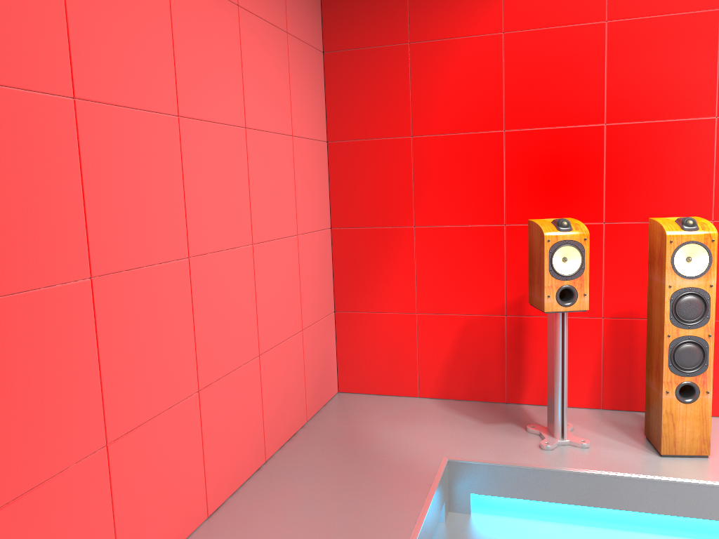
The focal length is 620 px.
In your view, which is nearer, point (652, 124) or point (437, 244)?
point (652, 124)

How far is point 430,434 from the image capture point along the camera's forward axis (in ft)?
10.1

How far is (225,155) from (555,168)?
1.73 metres

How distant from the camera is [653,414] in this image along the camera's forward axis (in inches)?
111

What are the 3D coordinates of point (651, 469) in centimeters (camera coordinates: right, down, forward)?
(123, 85, 263)

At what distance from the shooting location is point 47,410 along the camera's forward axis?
1.62 metres

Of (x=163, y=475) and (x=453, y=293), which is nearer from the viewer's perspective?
(x=163, y=475)

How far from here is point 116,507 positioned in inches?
73.9

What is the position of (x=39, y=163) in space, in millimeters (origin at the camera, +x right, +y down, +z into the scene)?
(-820, -271, 1596)

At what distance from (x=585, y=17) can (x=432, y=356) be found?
1957 mm

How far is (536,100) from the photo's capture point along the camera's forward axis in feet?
10.6

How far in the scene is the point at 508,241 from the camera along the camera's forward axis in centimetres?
337

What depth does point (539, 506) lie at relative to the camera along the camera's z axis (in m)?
2.85

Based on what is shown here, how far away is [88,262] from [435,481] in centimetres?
164

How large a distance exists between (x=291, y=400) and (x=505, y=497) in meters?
1.13

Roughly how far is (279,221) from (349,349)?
3.54 feet

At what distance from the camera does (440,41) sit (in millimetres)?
3334

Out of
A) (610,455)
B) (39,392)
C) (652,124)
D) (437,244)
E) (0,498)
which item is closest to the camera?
(0,498)

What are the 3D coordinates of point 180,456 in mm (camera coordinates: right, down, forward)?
(-633, 660, 2196)

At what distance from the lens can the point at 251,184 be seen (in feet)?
8.87

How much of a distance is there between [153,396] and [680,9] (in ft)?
9.58

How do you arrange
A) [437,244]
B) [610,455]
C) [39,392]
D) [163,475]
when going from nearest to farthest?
[39,392] < [163,475] < [610,455] < [437,244]

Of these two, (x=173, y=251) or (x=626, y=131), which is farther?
(x=626, y=131)
